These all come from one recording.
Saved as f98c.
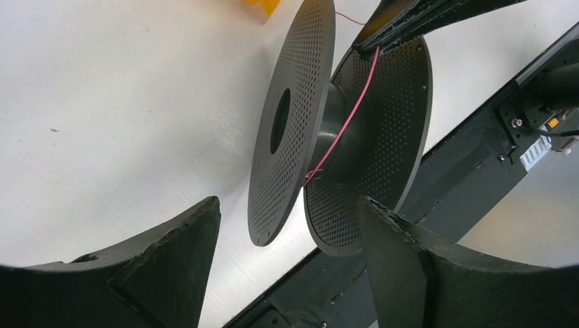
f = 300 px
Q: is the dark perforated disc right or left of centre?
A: Right
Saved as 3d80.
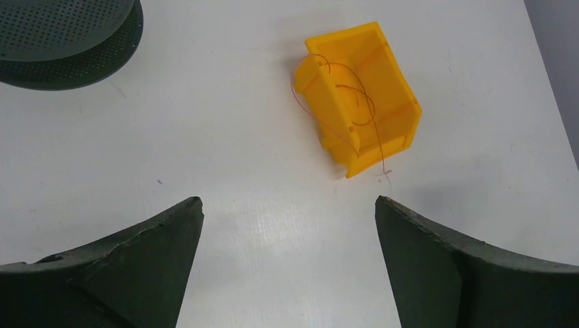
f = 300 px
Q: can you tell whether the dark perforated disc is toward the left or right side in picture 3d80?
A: Left
